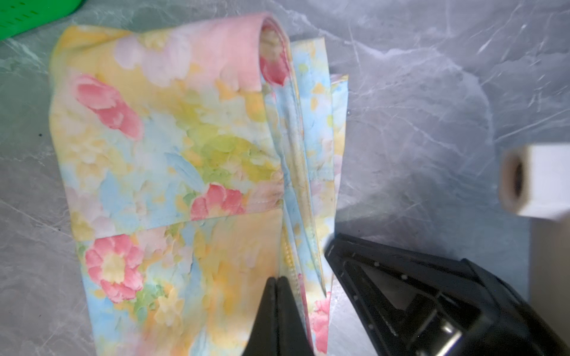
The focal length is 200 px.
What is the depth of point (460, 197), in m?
0.150
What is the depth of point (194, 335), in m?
0.125
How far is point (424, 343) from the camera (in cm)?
10.3
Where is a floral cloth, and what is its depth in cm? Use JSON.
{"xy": [187, 117], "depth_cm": 11.2}
